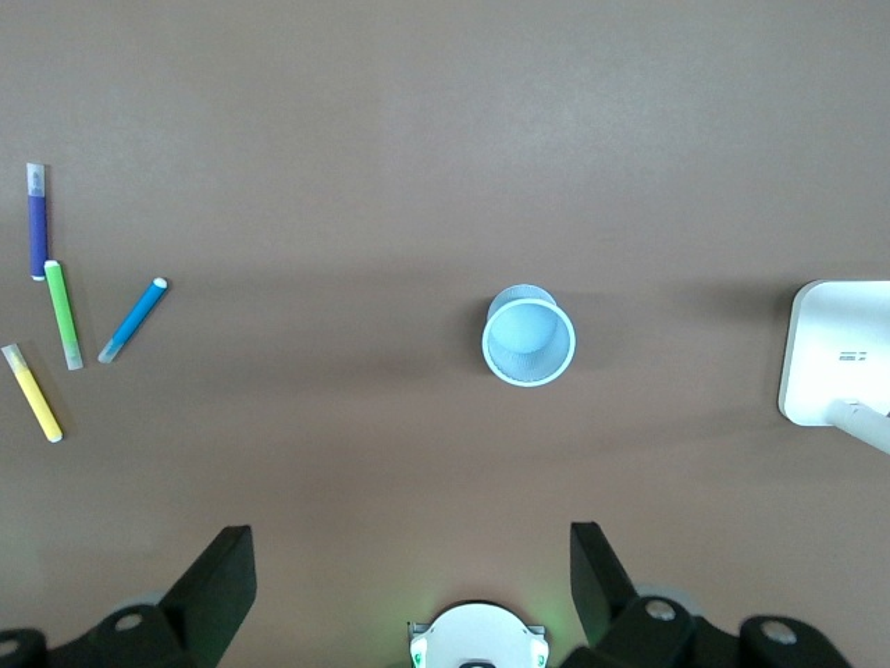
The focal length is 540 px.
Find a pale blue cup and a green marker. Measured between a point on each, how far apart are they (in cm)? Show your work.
Pale blue cup: pixel (530, 333), depth ≈ 61.5 cm
Green marker: pixel (53, 270), depth ≈ 61.7 cm
Gap across the image ≈ 55.5 cm
Depth gap = 61.7 - 61.5 = 0.2 cm
Distance = √(gap across the image² + depth gap²) = √(55.5² + 0.2²) = 55.5 cm
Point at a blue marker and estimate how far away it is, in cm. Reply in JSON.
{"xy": [156, 291], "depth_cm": 62.0}
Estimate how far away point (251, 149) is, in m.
0.585
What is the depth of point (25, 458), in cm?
70.4
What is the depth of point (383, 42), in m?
0.550
